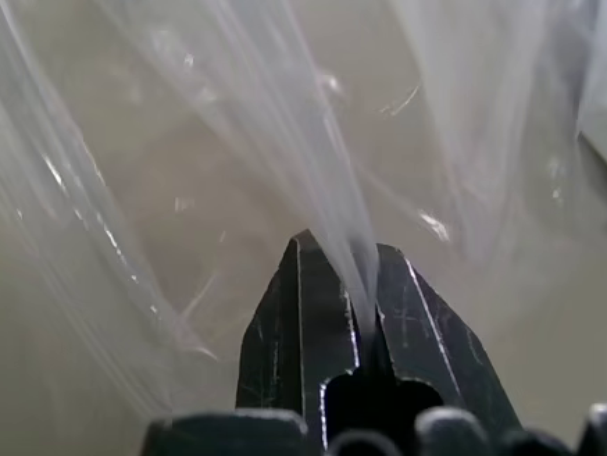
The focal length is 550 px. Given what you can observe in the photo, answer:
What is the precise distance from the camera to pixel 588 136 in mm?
163

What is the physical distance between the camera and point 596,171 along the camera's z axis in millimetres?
167

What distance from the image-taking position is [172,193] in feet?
0.351

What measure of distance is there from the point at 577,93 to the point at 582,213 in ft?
0.133

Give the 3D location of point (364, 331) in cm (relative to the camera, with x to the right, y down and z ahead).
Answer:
(0.8, 1.3, 7.1)

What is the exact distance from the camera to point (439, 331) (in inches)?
2.84

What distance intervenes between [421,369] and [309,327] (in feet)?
0.049

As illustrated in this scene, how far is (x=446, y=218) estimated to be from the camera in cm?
13.6

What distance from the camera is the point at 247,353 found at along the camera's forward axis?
0.072 metres

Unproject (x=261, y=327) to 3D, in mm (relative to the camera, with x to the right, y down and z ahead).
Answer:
(-6, 14, 75)

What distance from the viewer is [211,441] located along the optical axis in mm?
56

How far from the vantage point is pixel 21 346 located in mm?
89

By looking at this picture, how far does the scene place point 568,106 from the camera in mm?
170

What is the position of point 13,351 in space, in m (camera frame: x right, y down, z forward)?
(-0.047, 0.020, 0.088)
